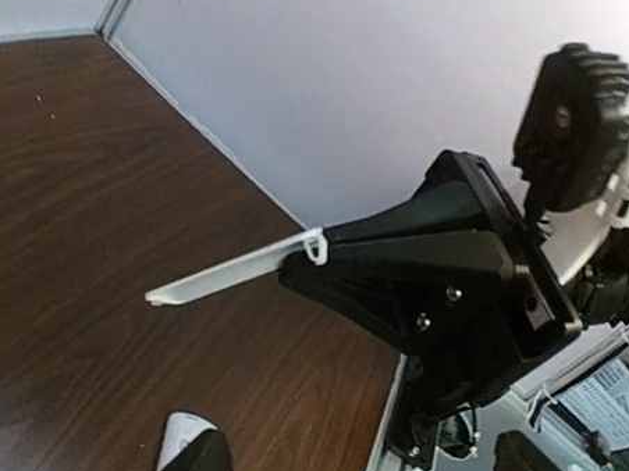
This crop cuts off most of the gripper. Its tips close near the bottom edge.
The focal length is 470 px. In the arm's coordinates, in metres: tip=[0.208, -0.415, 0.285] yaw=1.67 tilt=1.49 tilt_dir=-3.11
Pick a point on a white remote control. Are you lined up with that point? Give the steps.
White remote control: pixel (180, 423)
Going straight down, the gripper lands: below the image
Gap right in the image ~ 0.025 m
Gap up in the image ~ 0.148 m
Image right, in the arm's axes = (cos(yaw), sin(yaw)) = (cos(1.67), sin(1.67)) = (-0.099, 0.995)
Image up, in the arm's axes = (-sin(yaw), cos(yaw)) = (-0.995, -0.099)
Move = gap right * image right + gap up * image up = 0.025 * (-0.099, 0.995) + 0.148 * (-0.995, -0.099) = (-0.150, 0.010) m
Target = tip + move = (0.208, -0.415) + (-0.150, 0.010) = (0.058, -0.405) m
Length of the move = sqrt((-0.150)**2 + 0.010**2) = 0.150 m
Lined up (within 0.02 m)? 0.150 >= 0.02, so no
